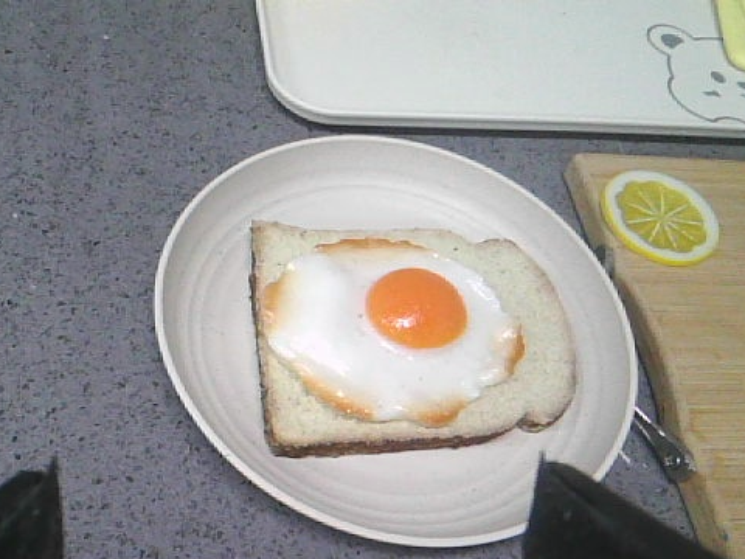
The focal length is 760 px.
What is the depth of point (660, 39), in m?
0.498
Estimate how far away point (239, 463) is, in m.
0.261
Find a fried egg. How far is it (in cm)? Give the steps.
Position in the image: (391, 329)
Opposite edges: (318, 249), (463, 407)
Apparent size = sqrt((463 - 318)**2 + (407 - 249)**2) = 214 px
True size ~ 8.8 cm
Depth = focal length * true size / apparent size = 760 * 8.8 / 214 = 31.3 cm
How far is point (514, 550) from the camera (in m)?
0.290
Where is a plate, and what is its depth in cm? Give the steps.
Position in the image: (464, 496)
Opposite edges: (164, 248), (624, 432)
Apparent size = sqrt((624 - 164)**2 + (432 - 248)**2) = 495 px
True size ~ 19.5 cm
Depth = focal length * true size / apparent size = 760 * 19.5 / 495 = 29.9 cm
